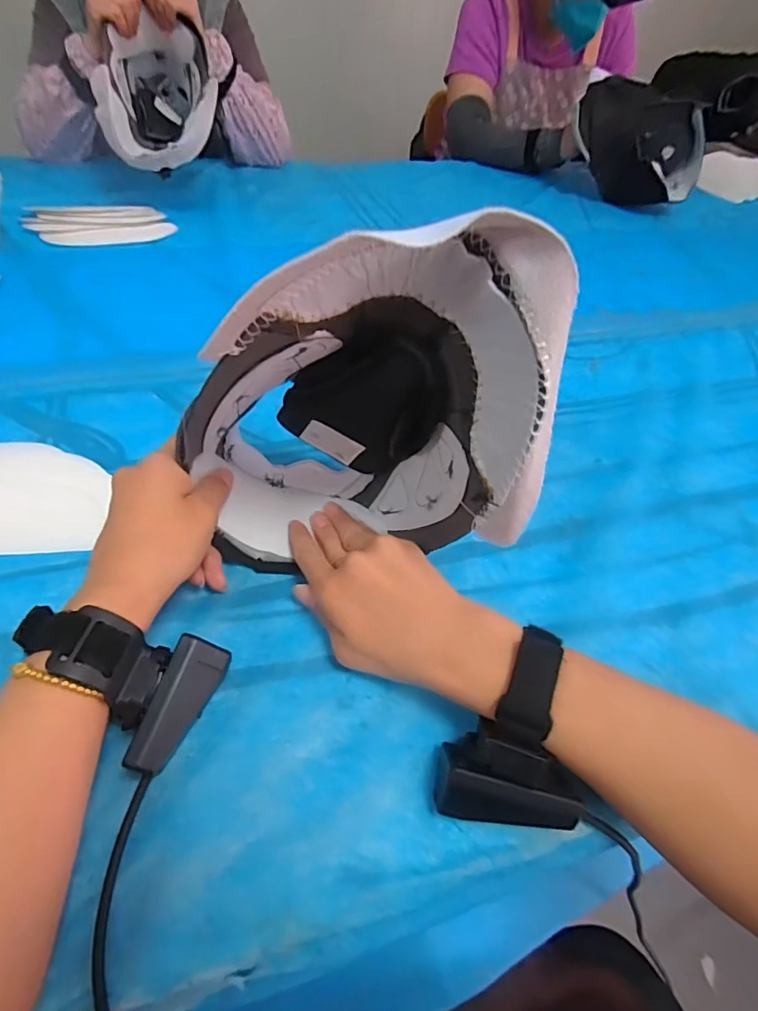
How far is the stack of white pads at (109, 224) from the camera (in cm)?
72.9
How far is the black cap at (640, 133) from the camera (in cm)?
96.7
